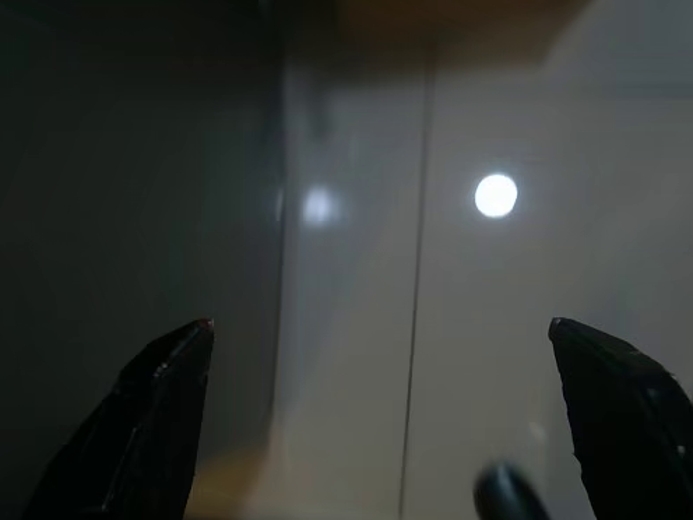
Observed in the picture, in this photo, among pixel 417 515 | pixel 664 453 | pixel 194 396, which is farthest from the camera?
pixel 417 515

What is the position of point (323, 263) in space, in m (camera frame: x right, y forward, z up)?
(-0.031, 0.742, -0.005)

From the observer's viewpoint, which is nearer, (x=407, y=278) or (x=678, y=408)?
(x=678, y=408)

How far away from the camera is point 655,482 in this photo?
0.241 ft

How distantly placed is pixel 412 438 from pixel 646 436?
0.640 m

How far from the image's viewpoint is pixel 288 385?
721mm

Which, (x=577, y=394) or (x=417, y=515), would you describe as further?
(x=417, y=515)

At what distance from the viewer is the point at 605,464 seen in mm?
87

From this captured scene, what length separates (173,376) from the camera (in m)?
0.087

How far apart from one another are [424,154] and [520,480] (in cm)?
42.7

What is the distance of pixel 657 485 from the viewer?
0.073m

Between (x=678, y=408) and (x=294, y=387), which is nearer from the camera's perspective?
(x=678, y=408)

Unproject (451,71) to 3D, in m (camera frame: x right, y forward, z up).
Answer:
(0.146, 0.787, 0.260)

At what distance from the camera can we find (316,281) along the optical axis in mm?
738

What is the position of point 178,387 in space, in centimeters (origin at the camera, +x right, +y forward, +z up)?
(-2.7, 8.9, -2.1)

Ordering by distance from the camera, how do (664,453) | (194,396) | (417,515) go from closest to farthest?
(664,453) < (194,396) < (417,515)

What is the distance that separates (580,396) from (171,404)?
0.228ft

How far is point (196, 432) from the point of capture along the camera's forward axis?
0.099 m

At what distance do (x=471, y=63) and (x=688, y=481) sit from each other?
2.599 feet

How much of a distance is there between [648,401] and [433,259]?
64.5cm

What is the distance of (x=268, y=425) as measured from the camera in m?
0.721

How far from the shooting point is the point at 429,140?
2.504ft

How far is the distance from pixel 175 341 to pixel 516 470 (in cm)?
64.9
